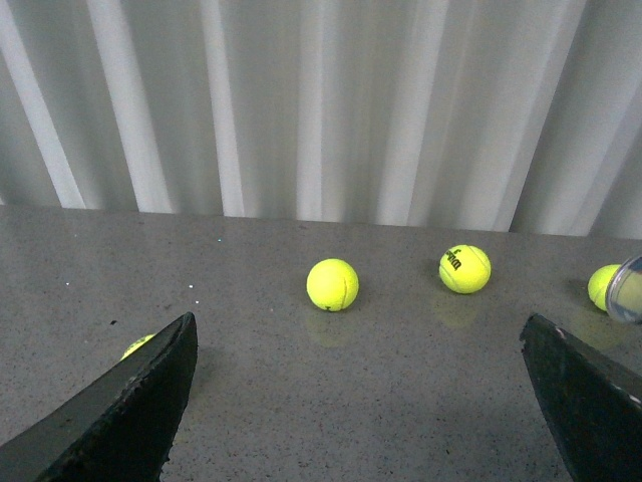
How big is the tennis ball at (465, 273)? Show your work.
Real size ≈ 6.7 cm
Opposite edges: (465, 245), (465, 293)
Apparent size = 293 - 245 = 48 px
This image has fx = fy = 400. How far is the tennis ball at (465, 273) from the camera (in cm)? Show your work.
Depth = focal length * real size / apparent size = 400 * 6.7 / 48 = 55.8 cm
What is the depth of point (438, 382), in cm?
43.5
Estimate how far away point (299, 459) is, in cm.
35.4
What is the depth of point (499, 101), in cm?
62.6
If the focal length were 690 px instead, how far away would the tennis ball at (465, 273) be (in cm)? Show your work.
Depth = focal length * real size / apparent size = 690 * 6.7 / 48 = 96.3 cm
